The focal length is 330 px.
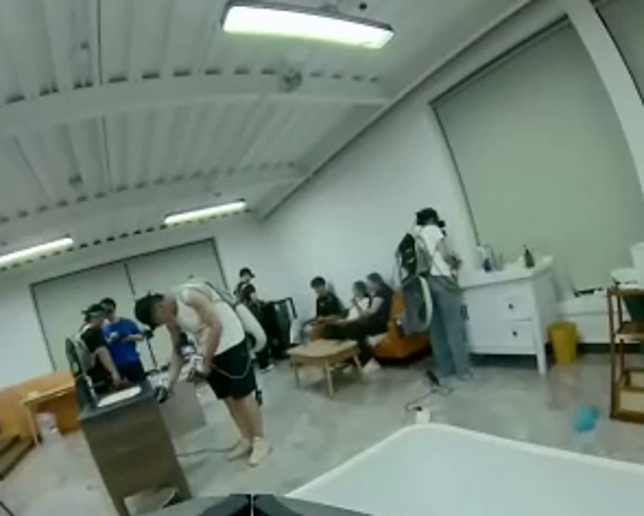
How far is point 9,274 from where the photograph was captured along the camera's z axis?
11.806ft

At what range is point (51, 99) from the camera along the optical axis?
169.2 cm

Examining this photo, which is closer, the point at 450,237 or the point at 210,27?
the point at 210,27

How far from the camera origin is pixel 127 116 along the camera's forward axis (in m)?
2.378

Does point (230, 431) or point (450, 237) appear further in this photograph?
point (450, 237)

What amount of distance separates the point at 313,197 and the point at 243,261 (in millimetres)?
1481

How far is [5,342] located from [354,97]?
5.500m

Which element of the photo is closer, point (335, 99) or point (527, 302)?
point (527, 302)

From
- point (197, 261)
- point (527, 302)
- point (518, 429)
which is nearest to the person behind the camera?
point (518, 429)

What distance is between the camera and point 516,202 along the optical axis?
2847 millimetres

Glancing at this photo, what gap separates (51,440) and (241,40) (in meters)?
5.098

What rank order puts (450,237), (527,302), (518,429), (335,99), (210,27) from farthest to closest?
1. (450,237)
2. (335,99)
3. (527,302)
4. (210,27)
5. (518,429)

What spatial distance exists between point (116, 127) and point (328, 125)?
2342 mm

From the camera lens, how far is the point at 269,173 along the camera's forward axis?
173.96 inches

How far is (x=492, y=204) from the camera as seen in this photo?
3038 mm

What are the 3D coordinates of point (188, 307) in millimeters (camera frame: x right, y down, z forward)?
(-806, 282, 1881)

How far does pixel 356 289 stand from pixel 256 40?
2.950m

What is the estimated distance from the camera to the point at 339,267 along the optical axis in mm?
4774

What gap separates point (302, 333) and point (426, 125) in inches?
119.94

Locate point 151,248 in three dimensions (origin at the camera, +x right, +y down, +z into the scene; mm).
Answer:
(-2566, -228, 4655)

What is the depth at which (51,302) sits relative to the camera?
378.1cm

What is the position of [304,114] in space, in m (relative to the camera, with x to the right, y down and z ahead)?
(-0.154, -1.520, 3.498)

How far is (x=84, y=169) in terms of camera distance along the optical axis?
8.915 feet
